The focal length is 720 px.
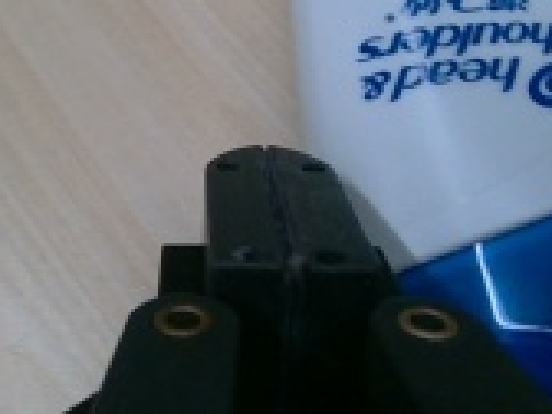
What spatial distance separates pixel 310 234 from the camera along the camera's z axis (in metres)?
0.082

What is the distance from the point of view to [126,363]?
0.064 metres

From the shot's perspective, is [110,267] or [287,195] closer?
[287,195]

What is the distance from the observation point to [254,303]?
0.253 feet

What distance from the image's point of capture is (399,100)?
0.383ft

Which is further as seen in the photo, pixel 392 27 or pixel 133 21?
pixel 133 21

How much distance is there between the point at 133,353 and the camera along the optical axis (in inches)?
2.59

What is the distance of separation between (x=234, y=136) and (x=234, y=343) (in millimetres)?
82

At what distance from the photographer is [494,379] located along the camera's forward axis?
0.215 feet

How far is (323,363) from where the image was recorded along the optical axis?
3.09 inches

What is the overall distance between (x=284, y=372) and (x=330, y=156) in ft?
0.119

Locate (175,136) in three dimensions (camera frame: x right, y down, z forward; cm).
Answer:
(-2.1, -1.5, 14.7)

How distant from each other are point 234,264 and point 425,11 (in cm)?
6.2

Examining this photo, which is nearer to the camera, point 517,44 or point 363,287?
point 363,287

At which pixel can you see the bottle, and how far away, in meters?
(484, 37), 0.115 meters

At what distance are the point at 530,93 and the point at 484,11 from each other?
1.5cm

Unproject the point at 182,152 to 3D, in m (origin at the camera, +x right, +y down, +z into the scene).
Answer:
(-0.019, -0.011, 0.145)

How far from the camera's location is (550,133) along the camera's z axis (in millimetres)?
114
